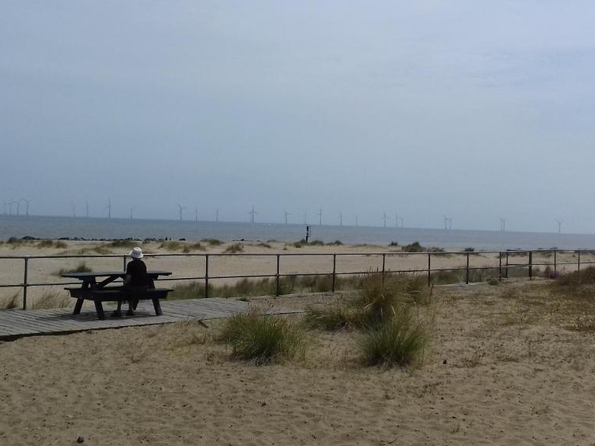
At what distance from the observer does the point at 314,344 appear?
10.4 metres

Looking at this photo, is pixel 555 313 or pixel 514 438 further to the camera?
pixel 555 313

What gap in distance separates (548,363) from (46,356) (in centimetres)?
652

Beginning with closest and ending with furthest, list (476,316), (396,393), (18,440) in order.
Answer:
(18,440), (396,393), (476,316)

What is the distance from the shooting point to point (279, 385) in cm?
799

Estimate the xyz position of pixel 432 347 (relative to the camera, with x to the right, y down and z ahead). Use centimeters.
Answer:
(194, 179, 1043)

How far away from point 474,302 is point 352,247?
1944 inches

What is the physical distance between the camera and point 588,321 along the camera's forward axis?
1326 cm

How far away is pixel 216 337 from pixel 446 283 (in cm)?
1347

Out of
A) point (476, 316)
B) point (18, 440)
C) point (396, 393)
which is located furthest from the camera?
point (476, 316)

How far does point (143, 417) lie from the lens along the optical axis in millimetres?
6816

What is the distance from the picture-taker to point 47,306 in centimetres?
1417

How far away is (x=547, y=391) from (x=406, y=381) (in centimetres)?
154

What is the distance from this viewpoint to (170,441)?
621 cm

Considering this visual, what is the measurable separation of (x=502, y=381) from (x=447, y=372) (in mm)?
666

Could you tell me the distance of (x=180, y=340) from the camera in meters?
10.5

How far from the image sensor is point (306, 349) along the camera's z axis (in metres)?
9.71

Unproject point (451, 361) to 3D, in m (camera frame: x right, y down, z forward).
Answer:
(2.02, 1.82, 9.52)

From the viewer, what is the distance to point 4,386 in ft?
25.3

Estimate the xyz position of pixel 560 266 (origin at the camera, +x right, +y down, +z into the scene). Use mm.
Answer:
(13755, 2294, 38102)

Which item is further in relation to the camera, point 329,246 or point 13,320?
point 329,246

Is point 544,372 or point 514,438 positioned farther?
point 544,372

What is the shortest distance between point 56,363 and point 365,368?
380 centimetres
